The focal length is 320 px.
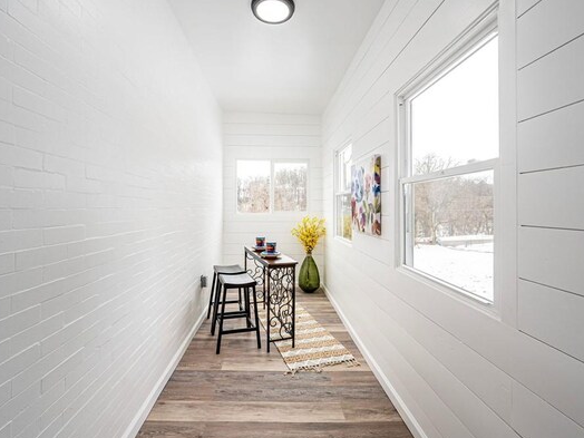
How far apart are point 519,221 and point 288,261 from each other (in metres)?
2.09

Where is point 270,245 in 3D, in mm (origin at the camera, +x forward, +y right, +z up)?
(3384, -241, -284)

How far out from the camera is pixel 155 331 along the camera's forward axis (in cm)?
202

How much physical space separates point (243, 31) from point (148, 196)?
1657 millimetres

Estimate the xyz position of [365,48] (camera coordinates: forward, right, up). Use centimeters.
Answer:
(276, 62, 146)

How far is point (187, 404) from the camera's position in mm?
2008

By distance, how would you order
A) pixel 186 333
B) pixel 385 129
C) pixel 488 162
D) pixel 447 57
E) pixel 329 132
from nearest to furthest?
pixel 488 162, pixel 447 57, pixel 385 129, pixel 186 333, pixel 329 132

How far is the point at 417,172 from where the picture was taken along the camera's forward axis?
1.94 m

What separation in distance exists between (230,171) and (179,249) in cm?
247

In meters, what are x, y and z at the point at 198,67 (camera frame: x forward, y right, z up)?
(3.16, -0.95, 1.54)

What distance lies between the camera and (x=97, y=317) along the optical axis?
4.31ft

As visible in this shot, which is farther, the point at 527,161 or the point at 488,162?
the point at 488,162

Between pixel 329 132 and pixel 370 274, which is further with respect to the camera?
pixel 329 132

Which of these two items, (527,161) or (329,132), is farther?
(329,132)

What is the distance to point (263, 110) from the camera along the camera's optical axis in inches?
186

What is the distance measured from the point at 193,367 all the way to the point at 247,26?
2736 mm

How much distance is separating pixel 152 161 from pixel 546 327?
78.6 inches

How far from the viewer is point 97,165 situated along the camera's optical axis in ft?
4.30

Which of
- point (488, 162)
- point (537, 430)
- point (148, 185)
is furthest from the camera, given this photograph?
point (148, 185)

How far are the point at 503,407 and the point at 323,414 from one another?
1.11 m

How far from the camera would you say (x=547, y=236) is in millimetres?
992

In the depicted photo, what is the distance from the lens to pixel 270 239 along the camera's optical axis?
4.89m

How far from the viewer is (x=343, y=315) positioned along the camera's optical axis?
3502 mm
